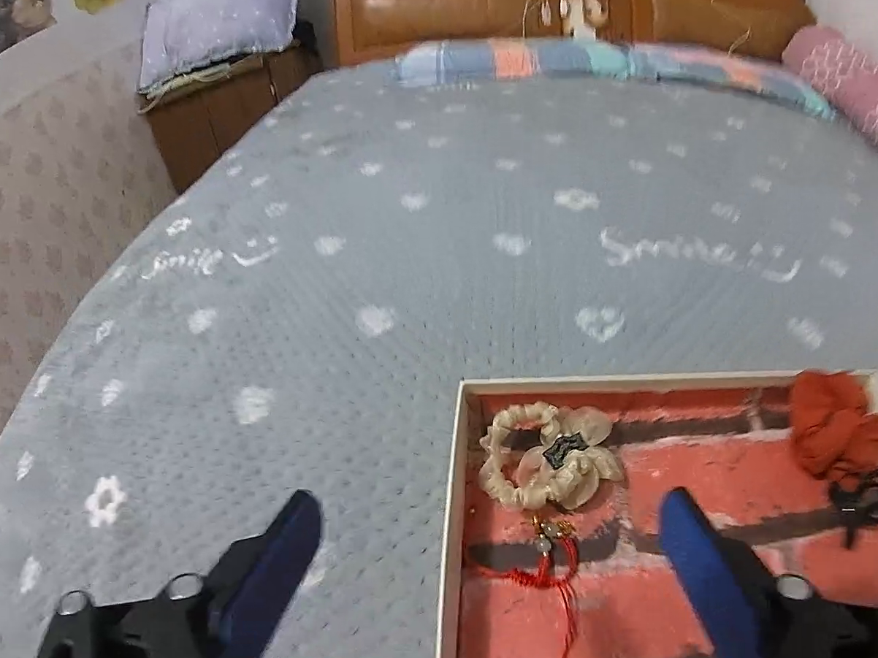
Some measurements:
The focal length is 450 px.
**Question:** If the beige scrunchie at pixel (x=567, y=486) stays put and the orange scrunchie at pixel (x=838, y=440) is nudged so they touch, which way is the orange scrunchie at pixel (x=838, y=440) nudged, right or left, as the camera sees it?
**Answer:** Left

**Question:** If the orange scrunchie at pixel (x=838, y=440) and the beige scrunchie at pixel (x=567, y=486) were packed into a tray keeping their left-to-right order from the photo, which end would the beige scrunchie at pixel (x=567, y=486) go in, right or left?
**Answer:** Left

